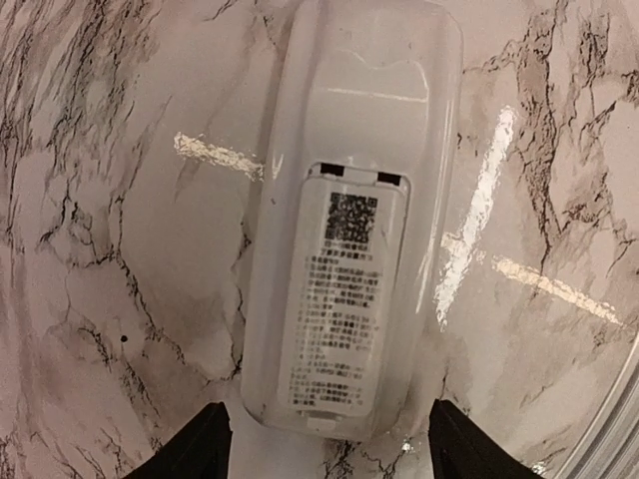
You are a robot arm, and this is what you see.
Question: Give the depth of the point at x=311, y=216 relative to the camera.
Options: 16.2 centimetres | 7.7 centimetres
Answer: 7.7 centimetres

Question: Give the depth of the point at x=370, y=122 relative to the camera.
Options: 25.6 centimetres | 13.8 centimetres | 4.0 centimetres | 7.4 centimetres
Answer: 7.4 centimetres

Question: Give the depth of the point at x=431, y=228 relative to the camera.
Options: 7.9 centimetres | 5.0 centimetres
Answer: 7.9 centimetres

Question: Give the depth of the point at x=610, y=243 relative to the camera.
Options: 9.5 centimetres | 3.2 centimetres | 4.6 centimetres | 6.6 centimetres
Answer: 9.5 centimetres

